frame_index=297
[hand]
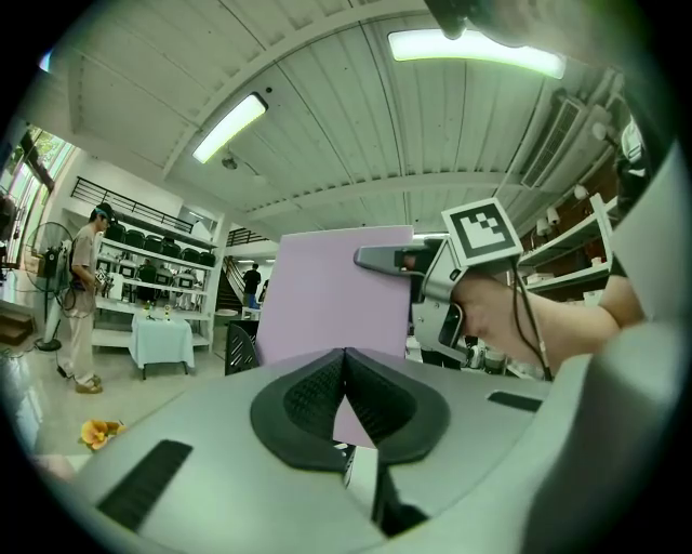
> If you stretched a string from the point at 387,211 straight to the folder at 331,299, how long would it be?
~307.2 centimetres
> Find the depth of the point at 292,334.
~22.1 centimetres
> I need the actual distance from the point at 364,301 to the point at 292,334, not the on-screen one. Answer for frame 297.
~11.6 centimetres
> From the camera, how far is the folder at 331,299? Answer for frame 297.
~21.9 centimetres
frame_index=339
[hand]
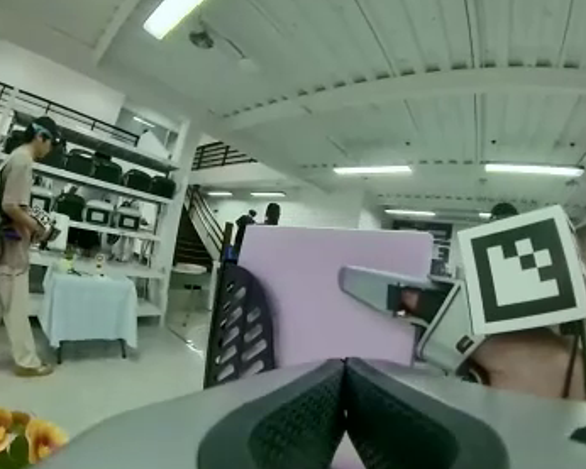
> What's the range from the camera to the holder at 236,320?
~29.8 centimetres
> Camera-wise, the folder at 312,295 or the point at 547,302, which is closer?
the point at 547,302
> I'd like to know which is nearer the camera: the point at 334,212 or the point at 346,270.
the point at 346,270
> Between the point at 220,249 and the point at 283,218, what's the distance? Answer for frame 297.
~150.1 centimetres
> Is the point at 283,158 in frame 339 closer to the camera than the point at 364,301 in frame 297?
nope
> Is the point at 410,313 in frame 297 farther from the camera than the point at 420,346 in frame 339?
yep
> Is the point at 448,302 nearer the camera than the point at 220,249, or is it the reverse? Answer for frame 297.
the point at 448,302
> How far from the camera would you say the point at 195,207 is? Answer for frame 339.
~598.9 centimetres
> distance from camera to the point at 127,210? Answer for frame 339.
~255.7 centimetres
